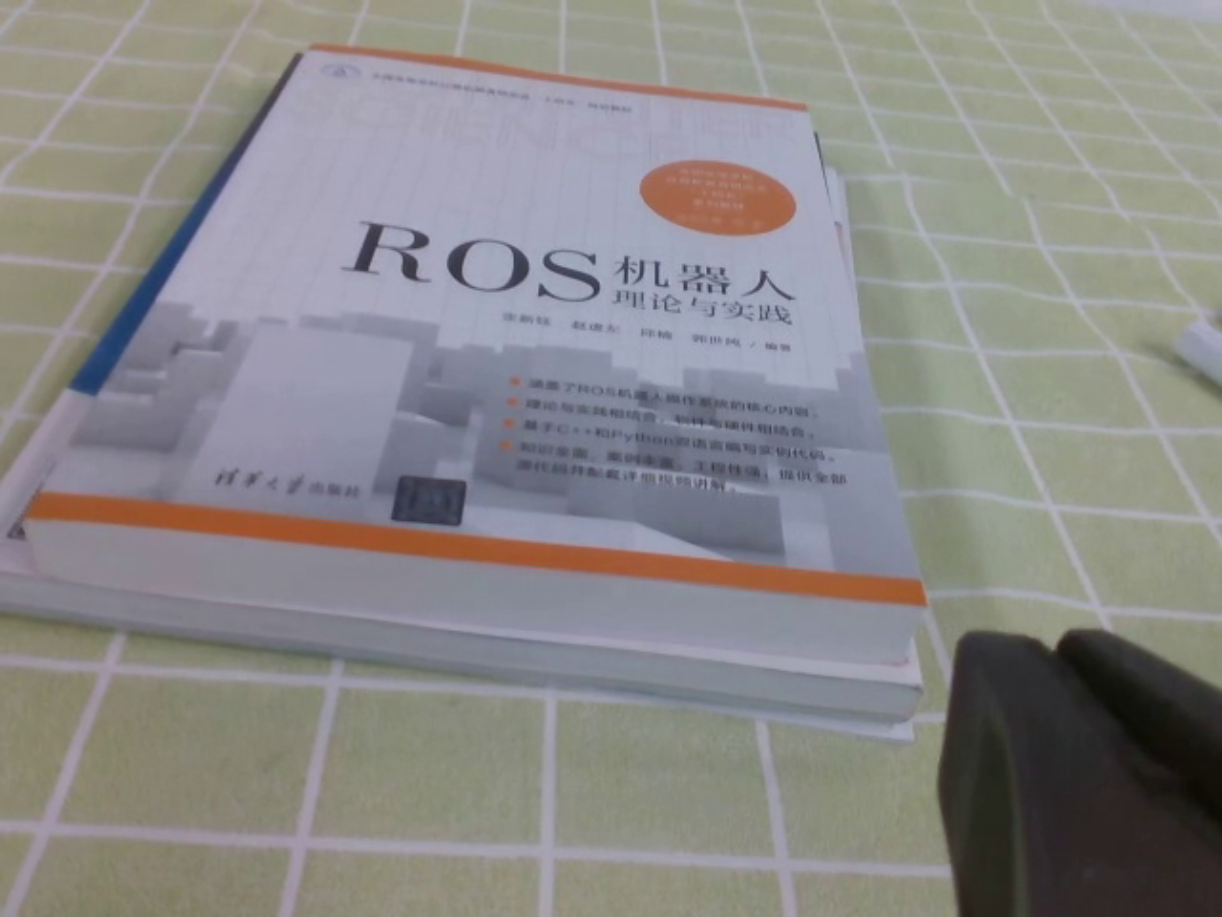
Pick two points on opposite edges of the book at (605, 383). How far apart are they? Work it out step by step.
Physical span ≈ 21.1 cm
Edges: (116, 319), (879, 419)
Span in pixels = √((879 − 116)² + (419 − 319)²) = 770 px
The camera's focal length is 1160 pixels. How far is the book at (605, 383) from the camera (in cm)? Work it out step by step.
Depth = focal length × physical span / span in pixels = 1160 × 21.1 / 770 = 31.8 cm
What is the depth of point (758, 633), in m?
0.26
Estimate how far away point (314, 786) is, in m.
0.25
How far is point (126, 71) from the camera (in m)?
0.51
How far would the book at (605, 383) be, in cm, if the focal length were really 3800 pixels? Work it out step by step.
Depth = focal length × physical span / span in pixels = 3800 × 21.1 / 770 = 104.1 cm
